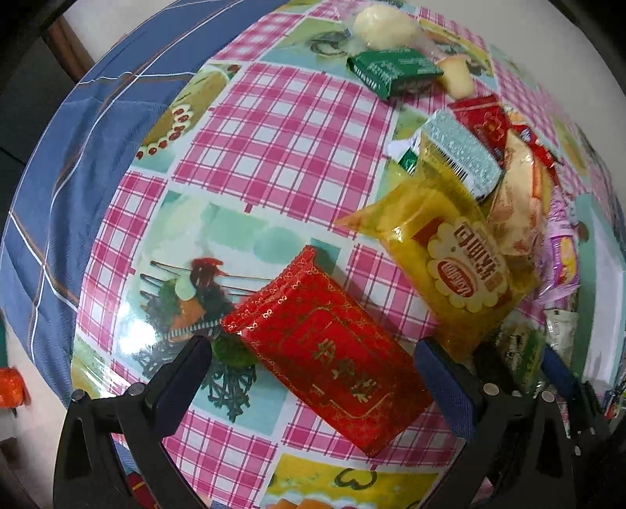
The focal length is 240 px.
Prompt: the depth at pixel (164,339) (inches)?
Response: About 4.5 inches.

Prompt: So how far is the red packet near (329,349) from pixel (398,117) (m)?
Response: About 0.175 meters.

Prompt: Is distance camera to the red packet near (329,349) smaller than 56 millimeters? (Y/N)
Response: N.

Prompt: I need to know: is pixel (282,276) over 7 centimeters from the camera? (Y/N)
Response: Y.

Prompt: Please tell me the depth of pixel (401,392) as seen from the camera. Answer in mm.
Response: About 114 millimeters.

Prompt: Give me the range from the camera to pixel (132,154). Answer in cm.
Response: About 13.3 centimeters.

